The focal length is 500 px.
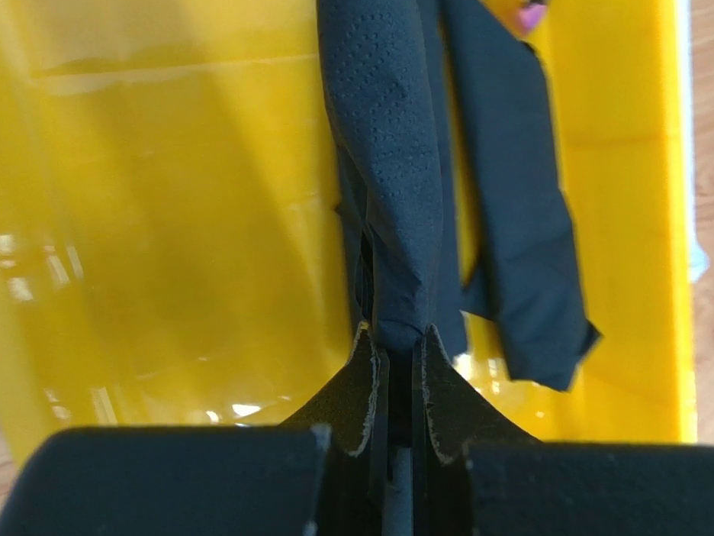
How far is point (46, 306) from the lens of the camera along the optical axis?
0.167m

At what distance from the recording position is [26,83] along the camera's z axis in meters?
0.175

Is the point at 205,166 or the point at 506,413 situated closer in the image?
the point at 205,166

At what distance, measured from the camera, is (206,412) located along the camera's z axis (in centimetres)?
20.5

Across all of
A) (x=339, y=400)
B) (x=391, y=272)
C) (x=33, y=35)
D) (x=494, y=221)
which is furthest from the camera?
(x=494, y=221)

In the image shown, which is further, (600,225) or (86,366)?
(600,225)

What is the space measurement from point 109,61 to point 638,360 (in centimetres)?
25.3

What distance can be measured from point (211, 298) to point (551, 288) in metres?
0.147

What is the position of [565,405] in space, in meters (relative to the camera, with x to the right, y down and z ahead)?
(0.115, 0.075, 0.261)

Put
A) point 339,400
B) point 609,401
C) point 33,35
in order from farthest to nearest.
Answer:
point 609,401 → point 33,35 → point 339,400

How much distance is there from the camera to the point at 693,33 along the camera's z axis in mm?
264

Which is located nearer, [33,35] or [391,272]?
[391,272]

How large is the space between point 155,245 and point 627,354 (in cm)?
21.6

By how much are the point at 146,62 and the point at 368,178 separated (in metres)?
0.121

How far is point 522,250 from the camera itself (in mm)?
217

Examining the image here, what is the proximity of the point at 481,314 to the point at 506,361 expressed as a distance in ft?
0.085

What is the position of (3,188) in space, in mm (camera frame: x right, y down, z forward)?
(-106, -24, 159)

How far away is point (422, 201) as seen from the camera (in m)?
0.112

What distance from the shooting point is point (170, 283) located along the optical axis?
7.68 inches

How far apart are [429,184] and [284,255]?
0.351ft

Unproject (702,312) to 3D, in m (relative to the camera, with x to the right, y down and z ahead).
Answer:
(0.223, 0.029, 0.297)

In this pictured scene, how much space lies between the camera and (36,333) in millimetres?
157

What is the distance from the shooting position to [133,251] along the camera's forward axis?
19.0cm
